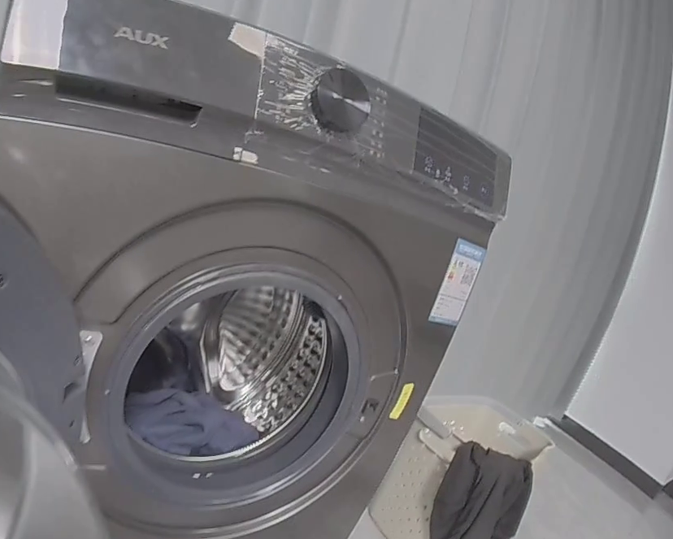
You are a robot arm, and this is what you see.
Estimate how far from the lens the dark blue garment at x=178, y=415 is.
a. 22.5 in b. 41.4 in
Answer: a.
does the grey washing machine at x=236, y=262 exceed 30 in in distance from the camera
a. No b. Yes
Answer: a.
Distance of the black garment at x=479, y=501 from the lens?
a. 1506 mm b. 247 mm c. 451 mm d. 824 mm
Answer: d.
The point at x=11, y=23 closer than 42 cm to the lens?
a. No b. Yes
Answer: b.
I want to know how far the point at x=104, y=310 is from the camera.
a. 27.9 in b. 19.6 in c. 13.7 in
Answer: c.
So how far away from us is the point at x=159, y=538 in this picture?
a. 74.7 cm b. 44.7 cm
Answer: b.
